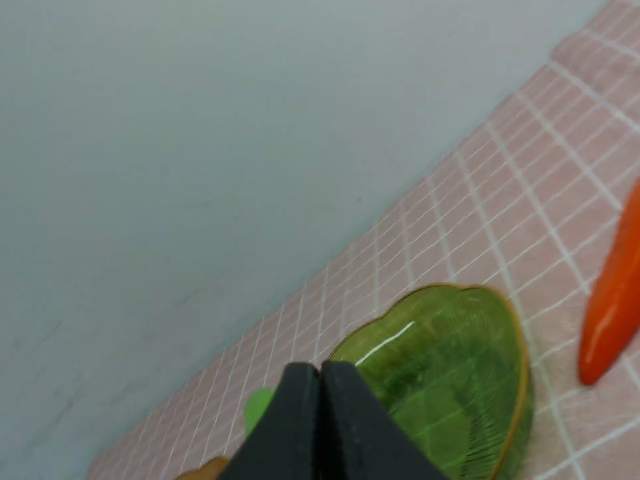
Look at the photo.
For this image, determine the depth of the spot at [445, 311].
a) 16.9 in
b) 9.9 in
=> a) 16.9 in
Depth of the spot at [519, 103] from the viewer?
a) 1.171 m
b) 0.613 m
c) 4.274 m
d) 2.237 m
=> b) 0.613 m
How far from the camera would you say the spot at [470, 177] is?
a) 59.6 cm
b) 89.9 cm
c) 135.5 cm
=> a) 59.6 cm
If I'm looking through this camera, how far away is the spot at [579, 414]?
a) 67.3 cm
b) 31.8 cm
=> b) 31.8 cm
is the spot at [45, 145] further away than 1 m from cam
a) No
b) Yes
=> a) No
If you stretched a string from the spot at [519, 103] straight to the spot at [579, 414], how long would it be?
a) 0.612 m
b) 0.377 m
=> b) 0.377 m
